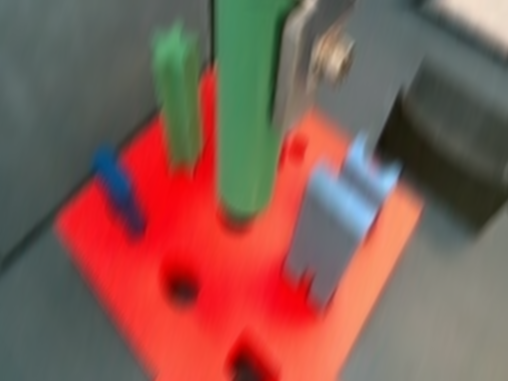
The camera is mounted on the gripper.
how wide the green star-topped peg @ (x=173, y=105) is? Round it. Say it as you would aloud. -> three centimetres
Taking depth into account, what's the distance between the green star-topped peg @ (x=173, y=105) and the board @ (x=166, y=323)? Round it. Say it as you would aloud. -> thirteen centimetres
